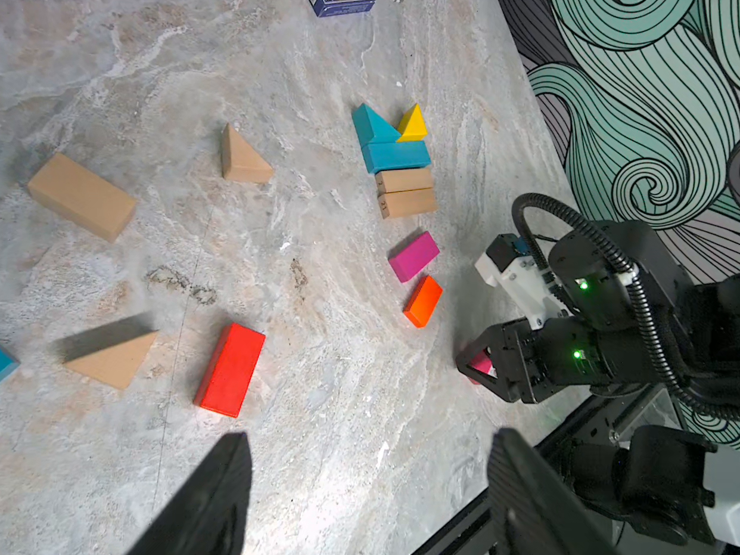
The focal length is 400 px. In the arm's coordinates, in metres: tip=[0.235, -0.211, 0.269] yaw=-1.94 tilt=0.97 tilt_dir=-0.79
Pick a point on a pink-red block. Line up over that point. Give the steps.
Pink-red block: pixel (416, 256)
Spot straight below the gripper: (191, 411)
Error right in the picture ≈ 0.209 m
Error up in the picture ≈ 0.142 m
Picture right, in the arm's axes = (cos(yaw), sin(yaw)) = (cos(-1.94), sin(-1.94)) = (-0.361, -0.933)
Picture up, in the arm's axes = (-sin(yaw), cos(yaw)) = (0.933, -0.361)
Move = error right * picture right + error up * picture up = 0.209 * (-0.361, -0.933) + 0.142 * (0.933, -0.361) = (0.057, -0.246) m
Target = tip + move = (0.235, -0.211) + (0.057, -0.246) = (0.292, -0.457) m
Length of the move = sqrt(0.057^2 + (-0.246)^2) = 0.253 m
Lined up before moving (within 0.02 m)? 0.253 >= 0.02, so no
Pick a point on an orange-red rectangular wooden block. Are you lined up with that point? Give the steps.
Orange-red rectangular wooden block: pixel (420, 308)
Spot straight below the gripper: (191, 411)
Error right in the picture ≈ 0.214 m
Error up in the picture ≈ 0.090 m
Picture right, in the arm's axes = (cos(yaw), sin(yaw)) = (cos(-1.94), sin(-1.94)) = (-0.361, -0.933)
Picture up, in the arm's axes = (-sin(yaw), cos(yaw)) = (0.933, -0.361)
Move = error right * picture right + error up * picture up = 0.214 * (-0.361, -0.933) + 0.090 * (0.933, -0.361) = (0.007, -0.232) m
Target = tip + move = (0.235, -0.211) + (0.007, -0.232) = (0.242, -0.443) m
Length of the move = sqrt(0.007^2 + (-0.232)^2) = 0.232 m
Lined up (within 0.02 m)? 0.232 >= 0.02, so no
